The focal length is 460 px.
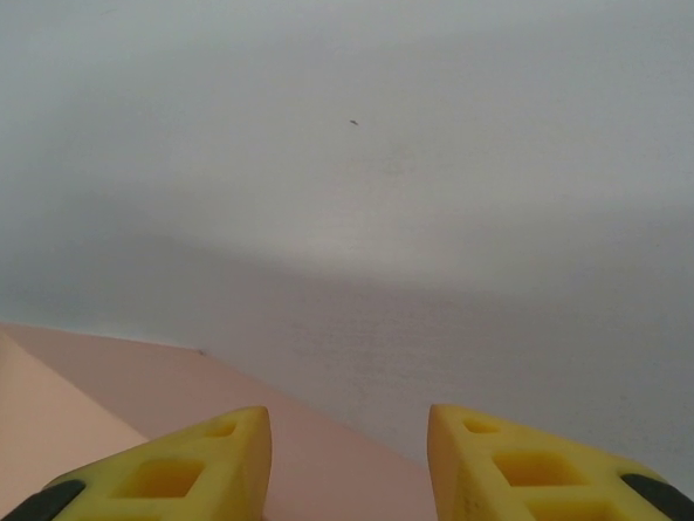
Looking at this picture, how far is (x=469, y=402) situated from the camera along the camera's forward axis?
6.86 inches

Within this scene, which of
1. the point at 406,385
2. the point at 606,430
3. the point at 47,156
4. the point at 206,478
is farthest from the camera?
the point at 47,156

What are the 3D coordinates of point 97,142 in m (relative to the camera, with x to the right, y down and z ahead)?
(-0.174, -0.082, 0.314)

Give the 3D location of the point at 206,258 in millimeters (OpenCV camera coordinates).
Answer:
(-76, -1, 246)

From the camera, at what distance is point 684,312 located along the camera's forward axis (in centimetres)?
15.6

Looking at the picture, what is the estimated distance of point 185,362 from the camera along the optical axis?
20.1cm

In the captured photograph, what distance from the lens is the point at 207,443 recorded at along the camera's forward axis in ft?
0.25

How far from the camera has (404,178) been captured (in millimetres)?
213

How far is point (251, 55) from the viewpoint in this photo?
0.28 m

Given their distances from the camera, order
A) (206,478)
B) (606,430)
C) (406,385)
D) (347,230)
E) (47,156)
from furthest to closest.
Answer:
(47,156), (347,230), (406,385), (606,430), (206,478)

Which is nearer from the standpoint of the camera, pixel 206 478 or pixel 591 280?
pixel 206 478

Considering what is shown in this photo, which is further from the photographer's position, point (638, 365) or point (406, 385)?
point (406, 385)

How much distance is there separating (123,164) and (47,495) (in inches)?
10.81

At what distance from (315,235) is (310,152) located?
0.05m

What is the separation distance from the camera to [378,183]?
0.22m

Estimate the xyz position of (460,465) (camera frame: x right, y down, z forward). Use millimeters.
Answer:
(18, 32, 73)

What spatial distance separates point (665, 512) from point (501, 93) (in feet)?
0.61

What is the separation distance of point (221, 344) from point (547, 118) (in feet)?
0.60

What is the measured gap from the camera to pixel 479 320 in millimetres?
182

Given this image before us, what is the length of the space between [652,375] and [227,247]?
0.19 metres

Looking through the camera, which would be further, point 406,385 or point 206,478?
point 406,385

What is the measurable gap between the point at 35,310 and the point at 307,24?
24.7cm

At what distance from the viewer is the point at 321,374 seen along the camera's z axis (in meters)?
0.20
